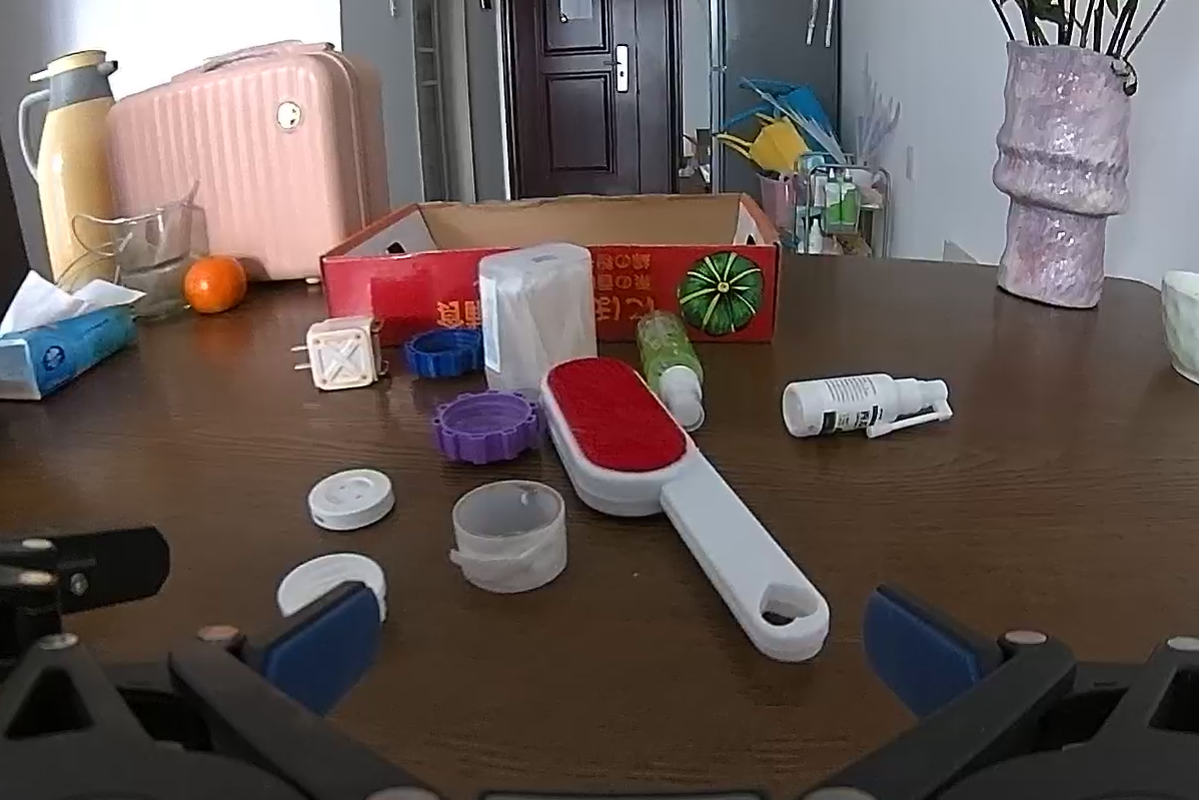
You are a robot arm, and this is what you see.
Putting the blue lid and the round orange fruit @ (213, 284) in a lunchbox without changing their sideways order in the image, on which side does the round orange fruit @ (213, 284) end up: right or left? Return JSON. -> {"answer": "left"}
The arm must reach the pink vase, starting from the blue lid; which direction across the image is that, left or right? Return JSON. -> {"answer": "right"}
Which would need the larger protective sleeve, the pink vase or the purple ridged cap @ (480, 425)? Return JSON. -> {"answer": "the pink vase"}
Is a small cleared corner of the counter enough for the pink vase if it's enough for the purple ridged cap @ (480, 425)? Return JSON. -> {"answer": "no"}
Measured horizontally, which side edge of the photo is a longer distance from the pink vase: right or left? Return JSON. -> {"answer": "left"}
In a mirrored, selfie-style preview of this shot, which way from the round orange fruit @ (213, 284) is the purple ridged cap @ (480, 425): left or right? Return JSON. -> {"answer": "left"}
